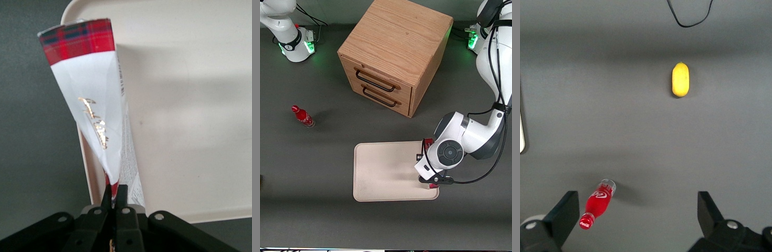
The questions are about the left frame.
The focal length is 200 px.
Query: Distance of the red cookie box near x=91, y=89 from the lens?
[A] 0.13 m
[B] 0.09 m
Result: [A]
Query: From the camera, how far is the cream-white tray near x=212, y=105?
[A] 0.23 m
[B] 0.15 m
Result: [A]
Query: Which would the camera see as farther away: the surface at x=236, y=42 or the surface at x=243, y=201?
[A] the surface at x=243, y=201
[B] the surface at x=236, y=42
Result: [A]
